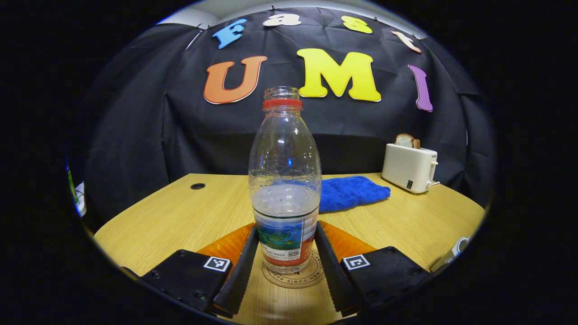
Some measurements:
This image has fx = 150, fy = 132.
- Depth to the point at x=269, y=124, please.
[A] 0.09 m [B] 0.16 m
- [A]
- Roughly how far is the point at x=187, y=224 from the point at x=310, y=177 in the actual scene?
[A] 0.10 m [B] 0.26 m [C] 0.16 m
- [B]
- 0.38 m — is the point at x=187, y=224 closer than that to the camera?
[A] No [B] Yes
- [B]
